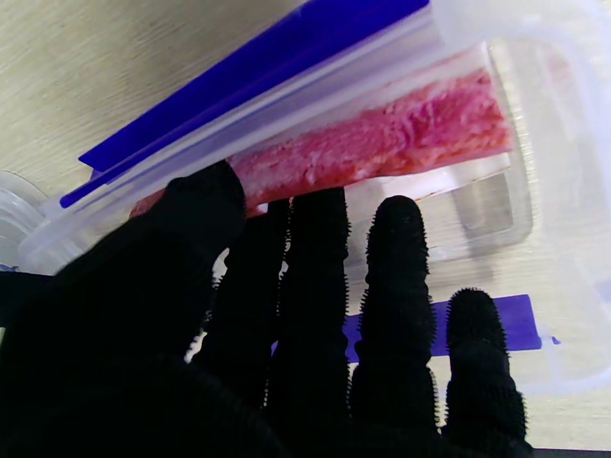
camera to the surface at 585,396 distance pls
Reply in plain English. The range from the camera to the surface at 585,396 is 10.6 inches.
camera to the surface at 170,86 distance pls
Reply in plain English. The range from the camera to the surface at 170,86 is 5.6 inches.
camera to the surface at 63,31 distance pls
Reply in plain English. The range from the camera to the surface at 63,31 is 5.2 inches.
camera to the surface at 452,227 distance pls
Reply in plain English. The range from the camera to the surface at 452,227 is 6.9 inches.
camera to the surface at 590,355 distance pls
Reply in plain English. The range from the camera to the surface at 590,355 is 9.1 inches.
